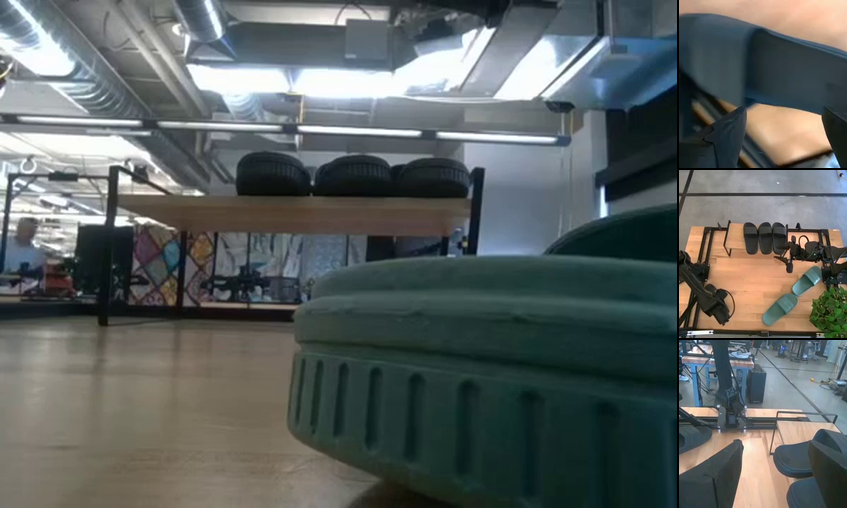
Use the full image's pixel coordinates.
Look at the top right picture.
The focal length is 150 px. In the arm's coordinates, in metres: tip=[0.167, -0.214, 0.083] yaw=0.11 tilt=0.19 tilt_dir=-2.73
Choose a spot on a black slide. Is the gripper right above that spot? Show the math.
Black slide: pixel (770, 70)
Spot straight below the gripper: (786, 79)
Offset right in the picture ≈ -0.019 m
Offset up in the picture ≈ 0.010 m
Picture right, in the arm's axes = (cos(yaw), sin(yaw)) = (cos(0.11), sin(0.11)) = (0.994, 0.110)
Picture up, in the arm's axes = (-sin(yaw), cos(yaw)) = (-0.110, 0.994)
Move = offset right · picture right + offset up · picture up = -0.019 · (0.994, 0.110) + 0.010 · (-0.110, 0.994) = (-0.020, 0.008) m
Target = tip + move = (0.167, -0.214) + (-0.020, 0.008) = (0.147, -0.206) m
Distance to move = √((-0.020)² + 0.008²) = 0.022 m
Lined up (within 0.02 m)? 0.022 ≥ 0.02, so no
